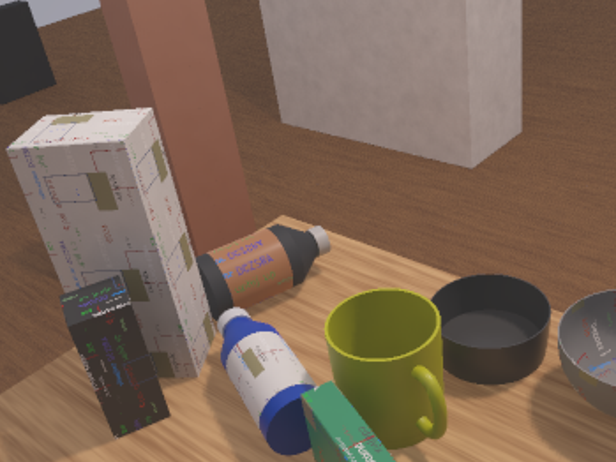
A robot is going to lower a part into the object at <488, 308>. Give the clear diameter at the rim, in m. roughly 0.099 meters
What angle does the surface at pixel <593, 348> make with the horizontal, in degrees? roughly 49 degrees
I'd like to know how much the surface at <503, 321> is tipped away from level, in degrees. roughly 1 degree
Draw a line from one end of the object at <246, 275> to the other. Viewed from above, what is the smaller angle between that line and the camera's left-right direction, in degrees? roughly 29 degrees
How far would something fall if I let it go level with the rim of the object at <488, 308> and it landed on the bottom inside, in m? roughly 0.037 meters
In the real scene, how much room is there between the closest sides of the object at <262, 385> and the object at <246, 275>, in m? roughly 0.025 meters
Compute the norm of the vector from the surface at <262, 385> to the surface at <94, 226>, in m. roughly 0.179 meters
